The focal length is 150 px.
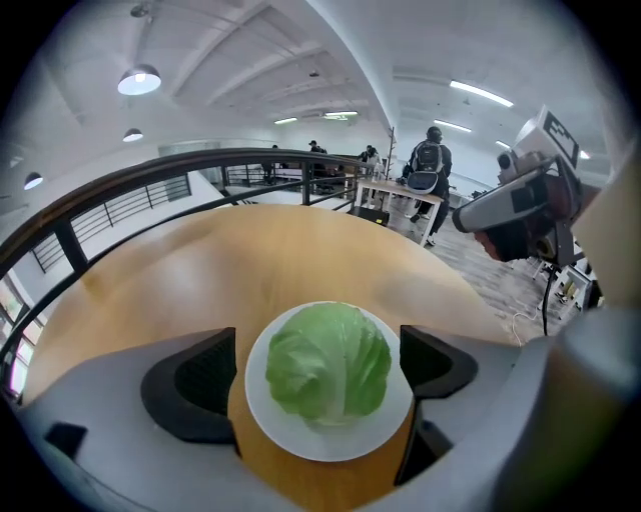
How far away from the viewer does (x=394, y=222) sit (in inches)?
113.56

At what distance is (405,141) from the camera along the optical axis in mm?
4516

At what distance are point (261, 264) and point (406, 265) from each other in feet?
0.890

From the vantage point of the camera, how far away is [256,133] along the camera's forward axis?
4794 mm

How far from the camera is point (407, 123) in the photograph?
4.134m

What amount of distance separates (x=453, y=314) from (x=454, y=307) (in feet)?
0.059

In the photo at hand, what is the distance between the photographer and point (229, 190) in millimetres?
5039

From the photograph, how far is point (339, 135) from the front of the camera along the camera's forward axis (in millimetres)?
5010

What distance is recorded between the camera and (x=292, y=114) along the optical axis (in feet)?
14.793

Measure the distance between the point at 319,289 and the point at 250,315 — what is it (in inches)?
3.94

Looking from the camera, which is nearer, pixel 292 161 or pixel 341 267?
pixel 341 267

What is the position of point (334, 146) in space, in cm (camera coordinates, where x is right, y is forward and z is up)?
(52.2, 525.5, 423.4)

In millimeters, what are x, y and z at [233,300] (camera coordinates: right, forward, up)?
(-120, 187, -66)

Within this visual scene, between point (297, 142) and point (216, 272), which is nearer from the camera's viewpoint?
point (216, 272)

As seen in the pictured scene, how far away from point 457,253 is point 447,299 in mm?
2792

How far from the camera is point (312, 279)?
232mm

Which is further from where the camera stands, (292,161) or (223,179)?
(223,179)
